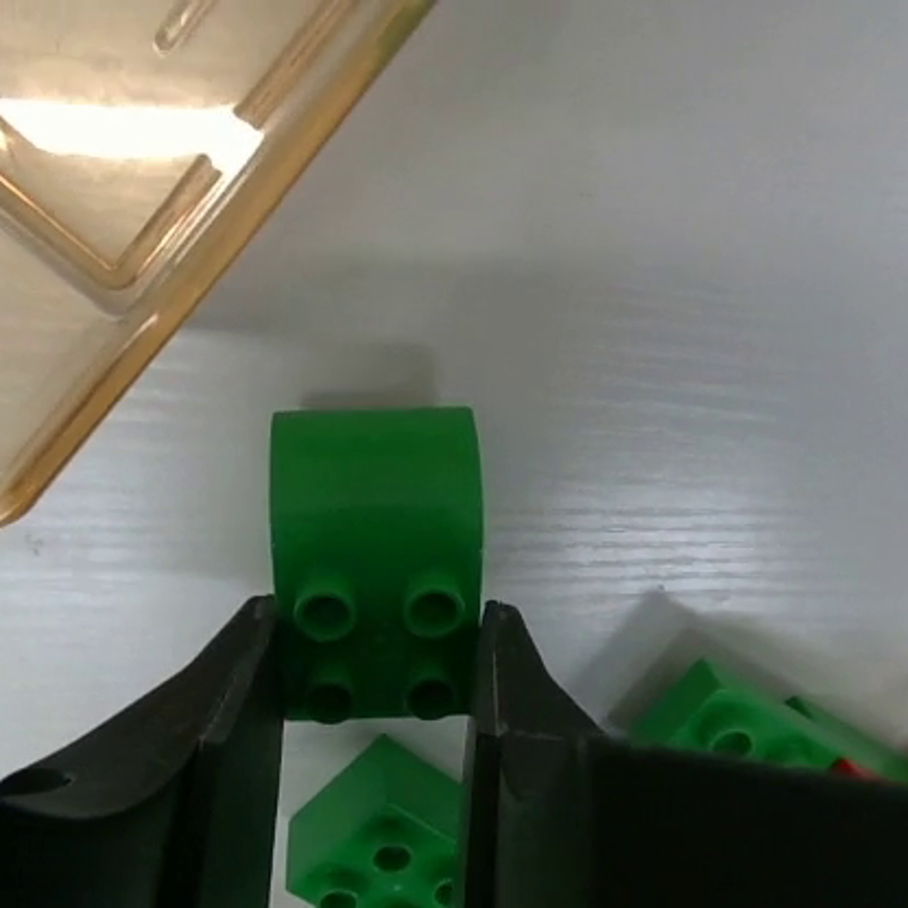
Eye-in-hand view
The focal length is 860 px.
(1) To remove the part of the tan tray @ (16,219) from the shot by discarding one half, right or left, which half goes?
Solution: left
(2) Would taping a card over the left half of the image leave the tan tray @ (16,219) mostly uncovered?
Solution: no
